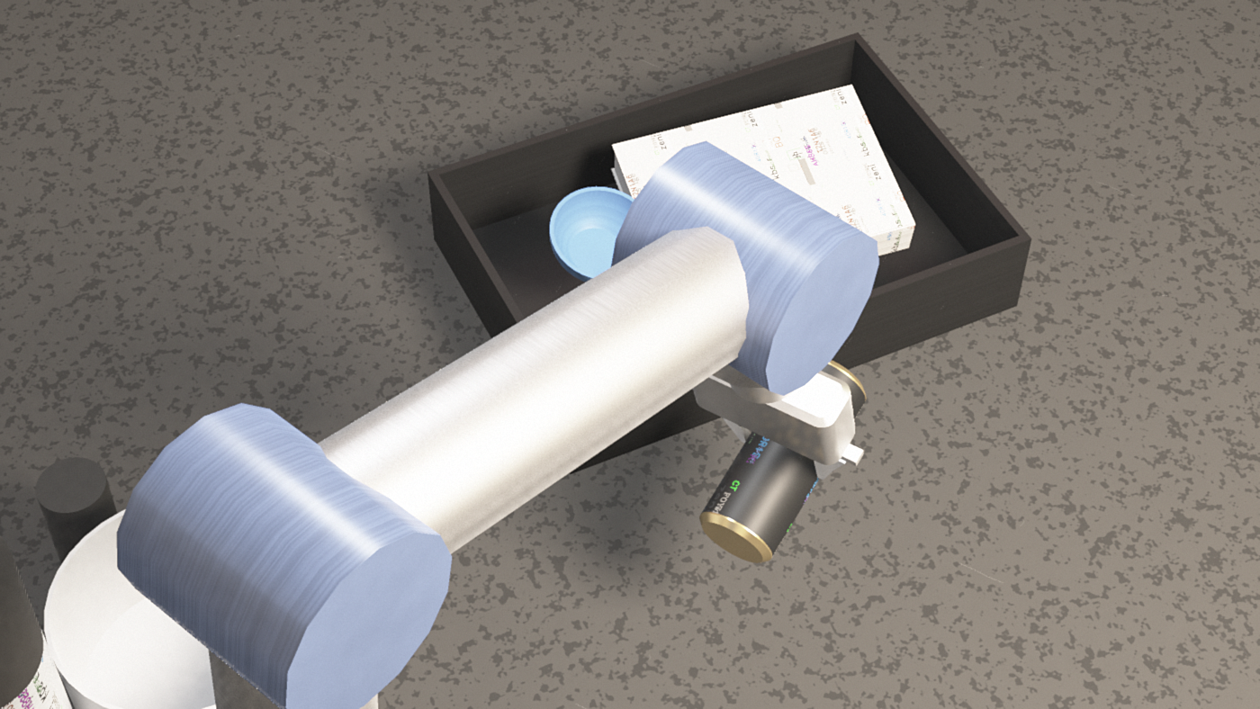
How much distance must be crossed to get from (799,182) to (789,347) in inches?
20.13

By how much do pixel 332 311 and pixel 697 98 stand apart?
337 millimetres

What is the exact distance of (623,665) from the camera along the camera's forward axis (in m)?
1.38

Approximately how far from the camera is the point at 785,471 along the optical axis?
1.30 metres

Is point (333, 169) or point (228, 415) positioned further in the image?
point (333, 169)

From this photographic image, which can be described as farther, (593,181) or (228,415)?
(593,181)

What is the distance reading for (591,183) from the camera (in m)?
1.66

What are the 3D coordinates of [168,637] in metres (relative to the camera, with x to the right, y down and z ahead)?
(-0.311, 0.191, 1.385)

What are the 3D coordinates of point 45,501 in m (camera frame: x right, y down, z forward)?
(-0.391, 0.099, 1.377)

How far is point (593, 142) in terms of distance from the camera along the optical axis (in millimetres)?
1627

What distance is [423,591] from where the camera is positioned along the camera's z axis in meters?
0.90

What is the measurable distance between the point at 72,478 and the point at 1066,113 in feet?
2.85

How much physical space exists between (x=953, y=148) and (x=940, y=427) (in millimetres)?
232

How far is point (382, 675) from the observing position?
3.002 feet

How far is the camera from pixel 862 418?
1516 millimetres

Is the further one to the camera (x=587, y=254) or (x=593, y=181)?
(x=593, y=181)

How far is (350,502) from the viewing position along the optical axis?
0.88 meters
